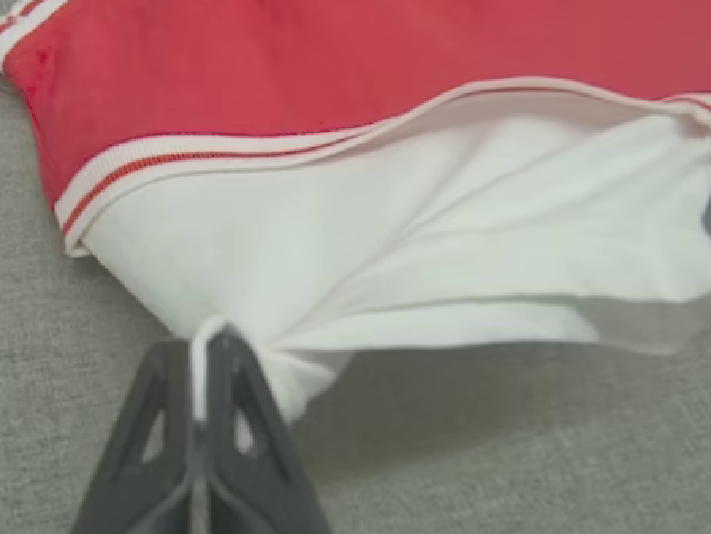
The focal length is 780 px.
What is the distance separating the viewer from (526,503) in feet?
0.563

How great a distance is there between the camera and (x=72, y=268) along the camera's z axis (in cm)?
17.8

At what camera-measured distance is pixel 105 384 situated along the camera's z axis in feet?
0.529

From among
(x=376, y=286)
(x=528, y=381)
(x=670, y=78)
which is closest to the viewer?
(x=376, y=286)

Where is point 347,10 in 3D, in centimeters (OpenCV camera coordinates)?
(-0.3, -7.6, 23.9)

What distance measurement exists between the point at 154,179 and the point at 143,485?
0.111 metres

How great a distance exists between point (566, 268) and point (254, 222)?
61 millimetres

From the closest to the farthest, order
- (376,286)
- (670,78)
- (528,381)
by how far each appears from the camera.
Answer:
(376,286)
(528,381)
(670,78)

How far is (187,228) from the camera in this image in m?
0.165

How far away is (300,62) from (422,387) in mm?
101

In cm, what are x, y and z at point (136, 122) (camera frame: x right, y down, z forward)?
(-5.6, -3.8, 19.5)

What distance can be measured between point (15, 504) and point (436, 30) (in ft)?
0.605

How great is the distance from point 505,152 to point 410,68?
2.13 inches

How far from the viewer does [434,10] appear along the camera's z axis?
26.1 cm

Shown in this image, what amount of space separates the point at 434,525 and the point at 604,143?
0.283 feet

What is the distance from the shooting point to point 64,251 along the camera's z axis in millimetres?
181

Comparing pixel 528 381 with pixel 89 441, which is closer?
pixel 89 441

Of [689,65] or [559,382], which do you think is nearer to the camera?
[559,382]

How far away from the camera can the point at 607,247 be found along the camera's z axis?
0.156 meters

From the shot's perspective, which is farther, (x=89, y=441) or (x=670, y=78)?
(x=670, y=78)

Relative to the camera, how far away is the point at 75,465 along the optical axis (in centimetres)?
14.9

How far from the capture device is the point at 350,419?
0.172 metres

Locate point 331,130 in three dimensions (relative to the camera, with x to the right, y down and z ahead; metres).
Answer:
(-0.006, -0.033, 0.191)
